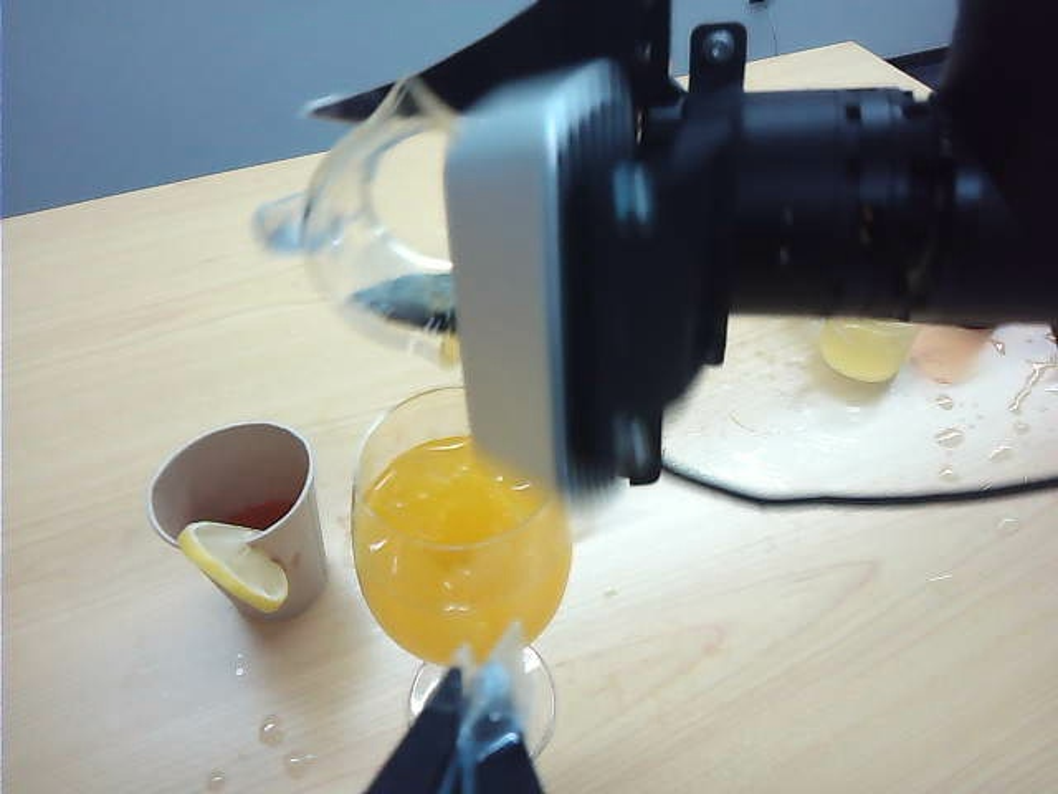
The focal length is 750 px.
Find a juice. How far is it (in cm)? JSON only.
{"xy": [460, 545], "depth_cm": 22.3}
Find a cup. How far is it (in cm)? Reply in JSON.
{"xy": [243, 475], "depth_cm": 40.1}
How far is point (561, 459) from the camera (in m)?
0.127
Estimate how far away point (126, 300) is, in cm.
58.3
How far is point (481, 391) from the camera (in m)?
0.130
